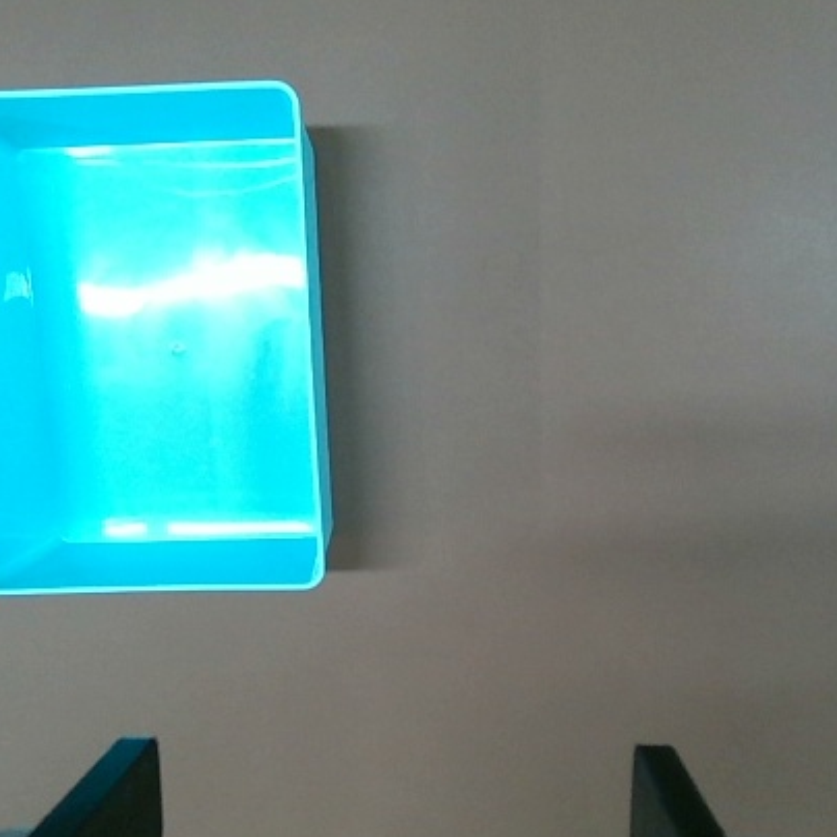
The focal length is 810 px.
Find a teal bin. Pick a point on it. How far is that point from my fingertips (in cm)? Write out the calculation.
Where the fingertips would meet: at (397, 791), depth ≈ 16.4 cm
Teal bin: at (121, 235), depth ≈ 59.5 cm
Ahead = object depth - fingertip depth = 59.5 - 16.4 = 43.1 cm
Right of the fingertips ≈ -23.3 cm
Down from the fingertips ≈ -25.0 cm
Straight-line distance = √(ahead² + right² + down²) = √(43.1² + (-23.3)² + (-25.0)²) = 55.0 cm
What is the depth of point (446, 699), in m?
0.660
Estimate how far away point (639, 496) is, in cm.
62.8
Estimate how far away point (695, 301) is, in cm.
60.0
